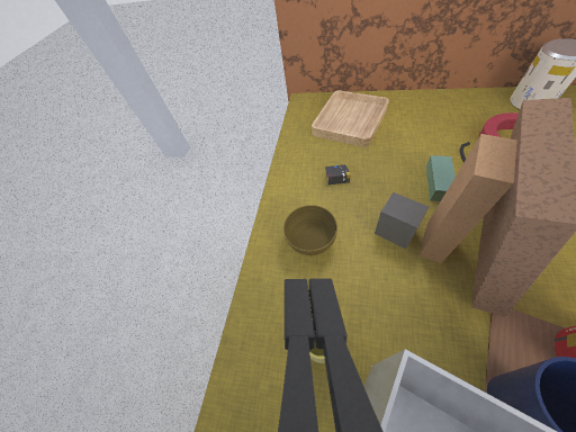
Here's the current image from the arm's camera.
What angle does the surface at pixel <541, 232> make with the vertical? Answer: About 0 deg
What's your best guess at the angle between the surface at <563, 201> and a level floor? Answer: About 14 deg
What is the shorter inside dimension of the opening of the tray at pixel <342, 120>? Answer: About 12.3cm
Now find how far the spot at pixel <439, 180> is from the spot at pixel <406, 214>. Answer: About 12.5cm
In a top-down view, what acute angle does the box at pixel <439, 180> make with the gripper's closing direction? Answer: About 77 deg
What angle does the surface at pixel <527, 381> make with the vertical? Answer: About 6 deg
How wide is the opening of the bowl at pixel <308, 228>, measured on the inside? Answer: About 8.1cm
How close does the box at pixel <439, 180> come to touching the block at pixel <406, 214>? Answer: About 6.7cm
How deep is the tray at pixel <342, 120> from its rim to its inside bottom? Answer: About 1.7cm
